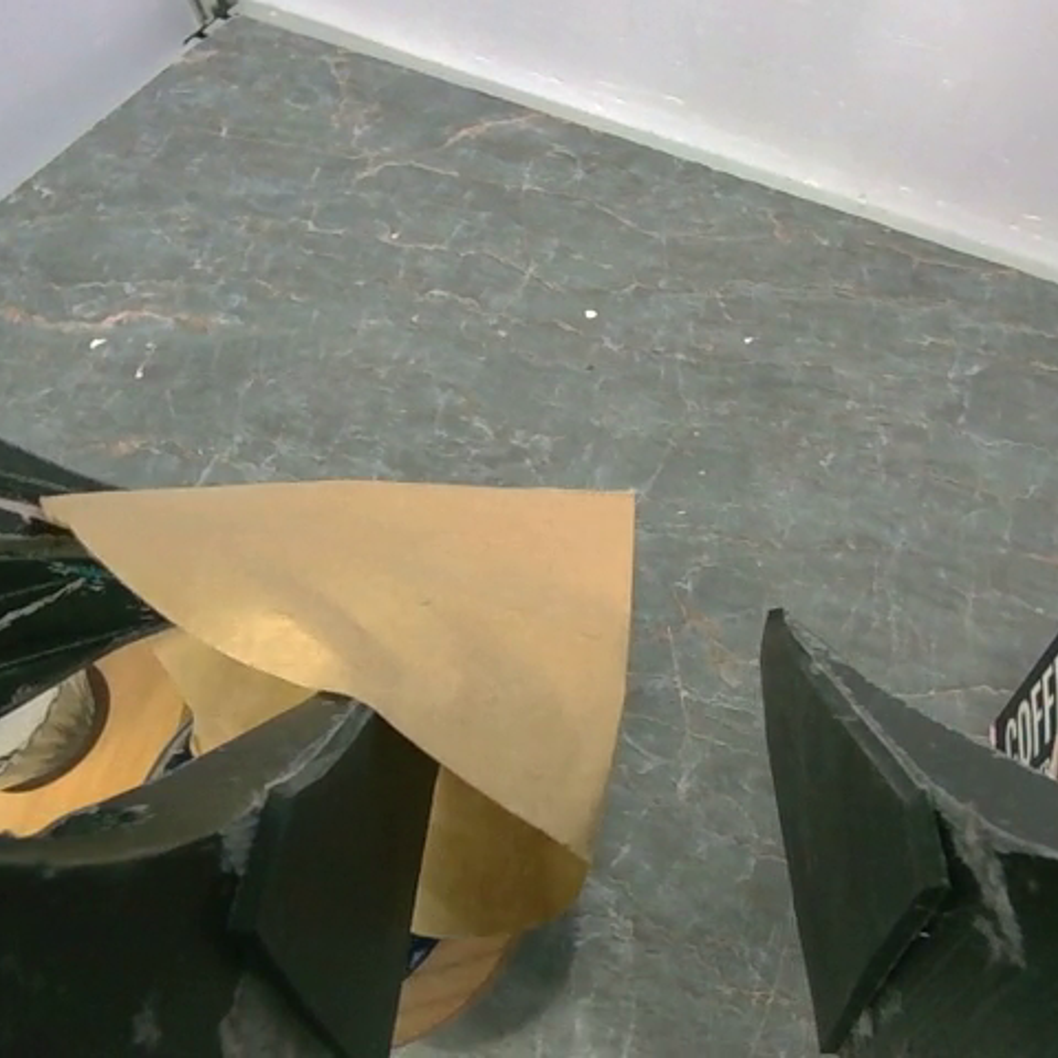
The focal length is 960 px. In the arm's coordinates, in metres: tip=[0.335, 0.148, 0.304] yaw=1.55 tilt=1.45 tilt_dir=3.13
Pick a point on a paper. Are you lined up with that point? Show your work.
Paper: at (426, 600)
Where the gripper would land if lowered straight down: (602, 639)
Offset right in the picture ≈ -0.023 m
Offset up in the picture ≈ -0.002 m
Picture right, in the arm's axes = (cos(yaw), sin(yaw)) = (cos(1.55), sin(1.55)) = (0.021, 1.000)
Picture up, in the arm's axes = (-sin(yaw), cos(yaw)) = (-1.000, 0.021)
Move = offset right × picture right + offset up × picture up = -0.023 × (0.021, 1.000) + (-0.002) × (-1.000, 0.021) = (0.002, -0.023) m
Goal = tip + move = (0.335, 0.148) + (0.002, -0.023) = (0.337, 0.125) m
Length of the move = √(0.002² + (-0.023)²) = 0.023 m
Lined up (within 0.02 m)? 0.023 ≥ 0.02, so no
